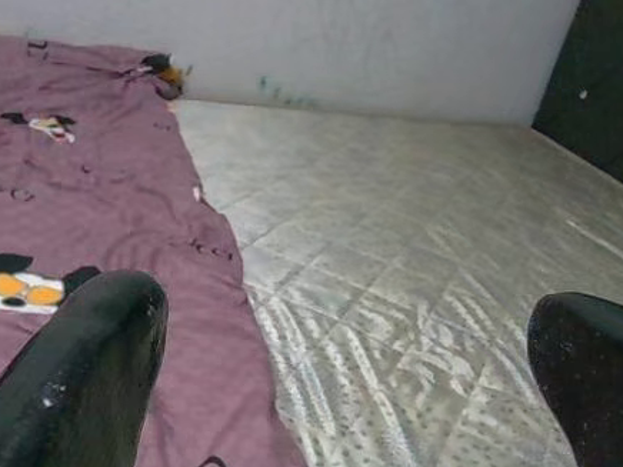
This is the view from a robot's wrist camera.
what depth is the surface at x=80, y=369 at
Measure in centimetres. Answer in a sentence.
The z-distance from the camera to the surface at x=80, y=369 is 6.7 cm.
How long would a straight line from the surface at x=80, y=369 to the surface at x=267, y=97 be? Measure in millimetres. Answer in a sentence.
The actual distance between the surface at x=80, y=369 and the surface at x=267, y=97 is close to 1443 mm.
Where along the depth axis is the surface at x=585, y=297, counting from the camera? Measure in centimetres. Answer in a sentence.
From the lens, the surface at x=585, y=297 is about 9.2 cm away.
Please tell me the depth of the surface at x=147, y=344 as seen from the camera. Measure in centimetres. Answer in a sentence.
The range from the camera to the surface at x=147, y=344 is 9.1 cm.
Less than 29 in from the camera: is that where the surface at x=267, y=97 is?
No
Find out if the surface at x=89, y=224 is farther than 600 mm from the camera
Yes
